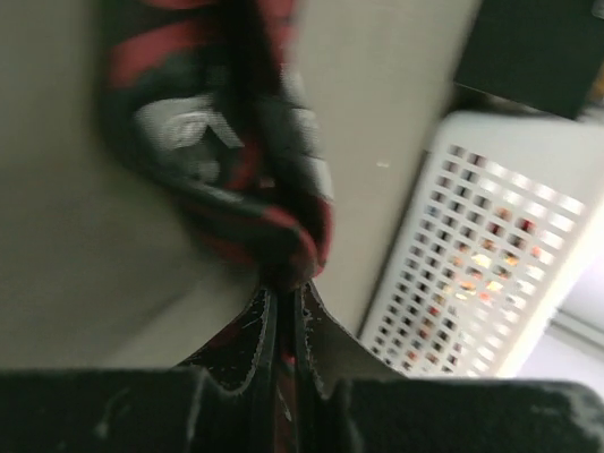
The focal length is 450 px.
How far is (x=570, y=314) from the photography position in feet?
1.991

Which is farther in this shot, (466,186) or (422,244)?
(422,244)

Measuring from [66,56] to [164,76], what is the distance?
21 millimetres

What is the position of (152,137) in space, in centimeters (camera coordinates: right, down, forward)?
(-3.4, -2.0, 10.2)

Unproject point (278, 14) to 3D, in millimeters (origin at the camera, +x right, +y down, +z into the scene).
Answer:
(-6, -52, 109)

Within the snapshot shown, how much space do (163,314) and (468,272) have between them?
197mm

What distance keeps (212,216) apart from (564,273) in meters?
0.192

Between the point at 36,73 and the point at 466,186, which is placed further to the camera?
the point at 466,186

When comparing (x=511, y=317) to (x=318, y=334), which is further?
(x=511, y=317)

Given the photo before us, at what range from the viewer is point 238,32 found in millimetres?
110

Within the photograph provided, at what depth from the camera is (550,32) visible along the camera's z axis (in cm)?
23.4

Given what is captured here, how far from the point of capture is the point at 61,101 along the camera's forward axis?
0.088 metres

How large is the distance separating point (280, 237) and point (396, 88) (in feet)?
0.394

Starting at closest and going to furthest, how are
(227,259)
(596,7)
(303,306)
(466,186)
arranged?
1. (303,306)
2. (227,259)
3. (596,7)
4. (466,186)

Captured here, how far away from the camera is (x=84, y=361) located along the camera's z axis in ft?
0.415

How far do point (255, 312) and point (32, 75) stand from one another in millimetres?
70

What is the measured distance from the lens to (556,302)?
23.7 cm

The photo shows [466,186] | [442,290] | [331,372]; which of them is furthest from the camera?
[442,290]

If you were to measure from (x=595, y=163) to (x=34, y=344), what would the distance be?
243 mm

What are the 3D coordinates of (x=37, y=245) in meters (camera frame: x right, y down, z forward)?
(-0.059, 0.004, 0.098)

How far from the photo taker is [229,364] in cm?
8.1

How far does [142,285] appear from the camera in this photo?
132 millimetres

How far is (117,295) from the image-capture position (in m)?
0.125
